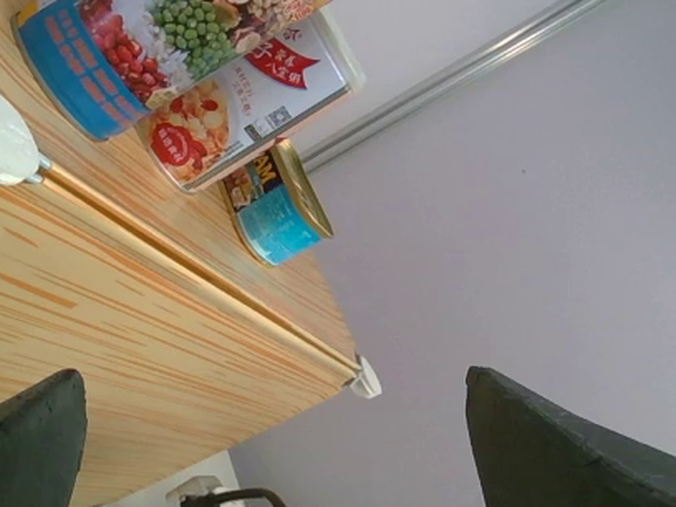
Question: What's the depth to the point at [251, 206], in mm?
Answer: 440

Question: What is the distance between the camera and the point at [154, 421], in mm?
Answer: 449

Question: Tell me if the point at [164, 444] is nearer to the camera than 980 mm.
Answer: yes

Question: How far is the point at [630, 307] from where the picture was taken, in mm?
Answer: 876

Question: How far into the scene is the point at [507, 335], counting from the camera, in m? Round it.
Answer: 0.91

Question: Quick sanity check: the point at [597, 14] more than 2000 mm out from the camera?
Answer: no

